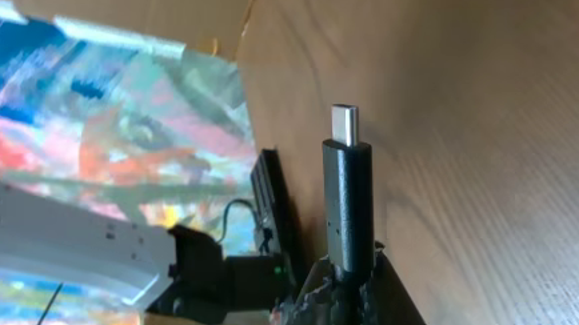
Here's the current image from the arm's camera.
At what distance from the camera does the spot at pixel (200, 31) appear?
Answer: 89.3 centimeters
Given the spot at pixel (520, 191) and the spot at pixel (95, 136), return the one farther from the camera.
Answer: the spot at pixel (95, 136)
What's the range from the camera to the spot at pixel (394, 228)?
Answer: 37.8 centimeters
